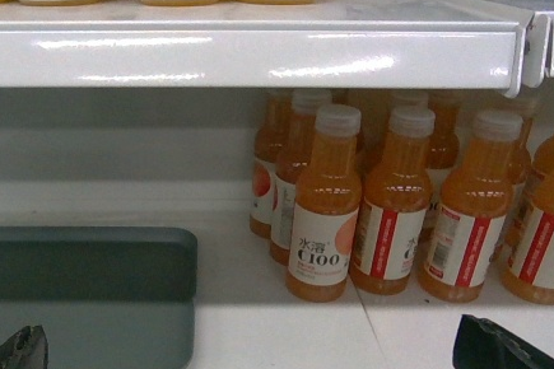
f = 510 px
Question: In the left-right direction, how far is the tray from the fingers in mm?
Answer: left 109 mm

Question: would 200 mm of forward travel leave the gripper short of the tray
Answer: yes

